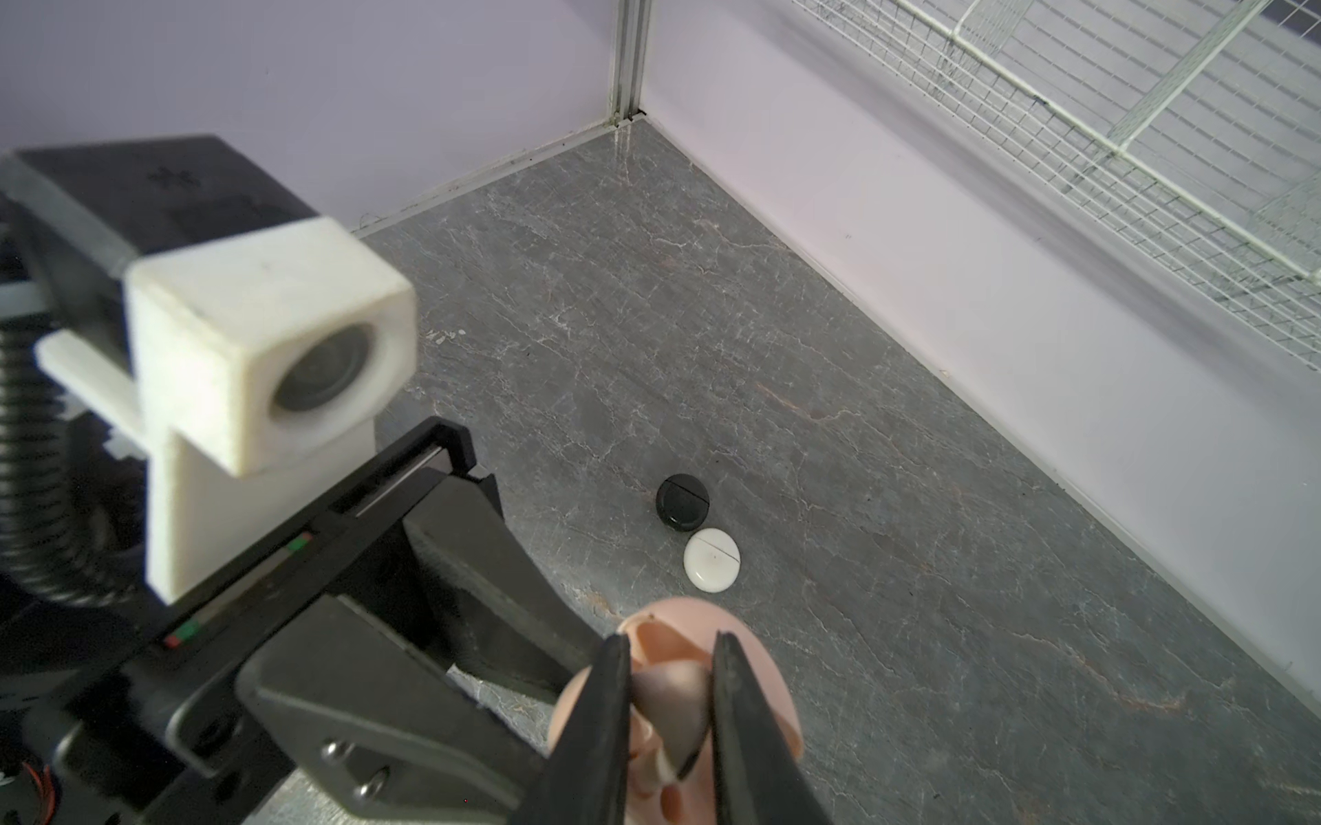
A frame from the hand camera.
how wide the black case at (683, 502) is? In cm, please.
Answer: 5.0 cm
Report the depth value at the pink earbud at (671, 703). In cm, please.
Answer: 9.0 cm
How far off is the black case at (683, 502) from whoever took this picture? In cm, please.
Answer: 41.9 cm
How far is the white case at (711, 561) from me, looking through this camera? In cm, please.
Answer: 39.8 cm
